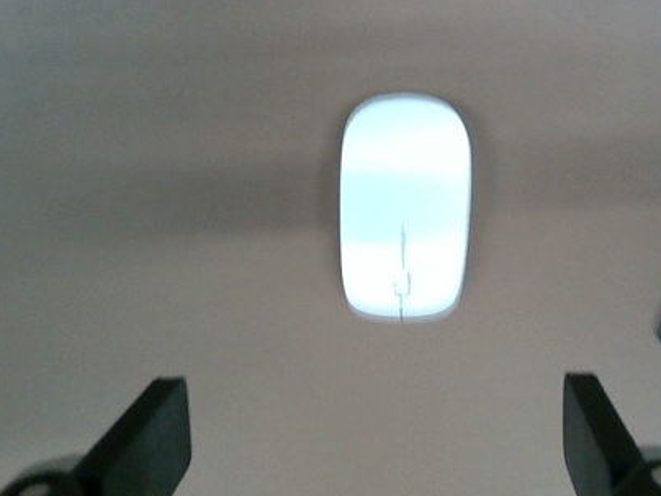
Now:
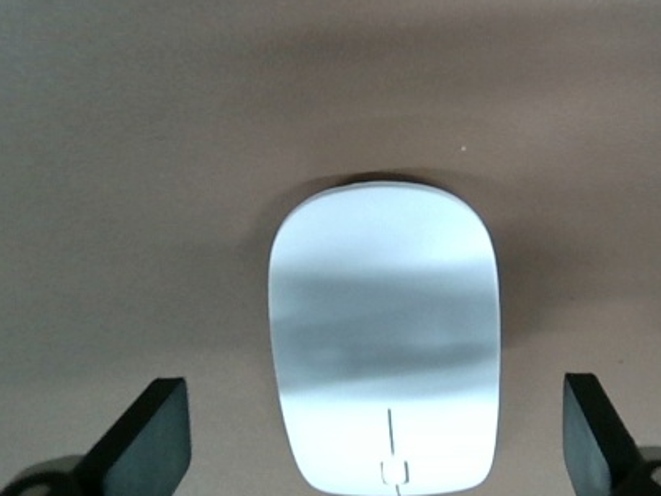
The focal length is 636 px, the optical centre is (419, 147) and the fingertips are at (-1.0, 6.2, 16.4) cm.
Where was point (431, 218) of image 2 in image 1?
[435, 123]
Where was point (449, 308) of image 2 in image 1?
[442, 180]
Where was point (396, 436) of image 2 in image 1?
[406, 253]
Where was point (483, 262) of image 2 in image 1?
[463, 156]
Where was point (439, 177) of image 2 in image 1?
[440, 100]
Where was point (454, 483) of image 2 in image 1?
[436, 301]
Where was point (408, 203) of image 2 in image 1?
[423, 111]
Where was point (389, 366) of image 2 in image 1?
[405, 214]
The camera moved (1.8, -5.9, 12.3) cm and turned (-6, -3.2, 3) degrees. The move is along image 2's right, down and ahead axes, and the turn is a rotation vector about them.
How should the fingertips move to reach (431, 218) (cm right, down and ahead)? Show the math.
Match in image 1: (435, 123)
Lens distortion: small
Corrected for the turn = (435, 123) rotated by (6, 3.2, -3) degrees = (468, 54)
Shift in y = 54 - 218 = -164 px
Pixels from centre = 54 - 147 = -93 px
Depth = (focal length * move down - pixels from centre * move ahead) / shift = (636 * (-5.9) - (-93) * 12.3) / (-164) = (-3752.4 - (-1143.9)) / (-164) = -2608.5 / (-164) = 15.9 cm
Right of the camera = (x - centre x) * depth / focal length = (431 - 419) * 15.9 / 636 = 0.3 cm
Down from the camera = (y - centre y) * depth / focal length = (218 - 147) * 15.9 / 636 = 1.8 cm
From the fingertips = (right, down, depth) - fingertips = (0.3, 1.8, 15.9) - (-1.0, 6.2, 16.4) = (1.3, -4.4, -0.5) cm
Is that point where the fingertips would close? no
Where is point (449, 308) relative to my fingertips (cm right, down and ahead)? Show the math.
Match in image 1: (442, 180)
Lens distortion: small
Corrected for the turn = (442, 180) rotated by (6, 3.2, -3) degrees = (478, 111)
Shift in y = 111 - 308 = -197 px
Pixels from centre = 111 - 147 = -36 px
Depth = (focal length * move down - pixels from centre * move ahead) / shift = (636 * (-5.9) - (-36) * 12.3) / (-197) = (-3752.4 - (-442.8)) / (-197) = -3309.6 / (-197) = 16.8 cm
Right of the camera = (x - centre x) * depth / focal length = (449 - 419) * 16.8 / 636 = 0.8 cm
Down from the camera = (y - centre y) * depth / focal length = (308 - 147) * 16.8 / 636 = 4.3 cm
From the fingertips = (right, down, depth) - fingertips = (0.8, 4.3, 16.8) - (-1.0, 6.2, 16.4) = (1.8, -1.9, 0.4) cm
Is that point where the fingertips would close? no
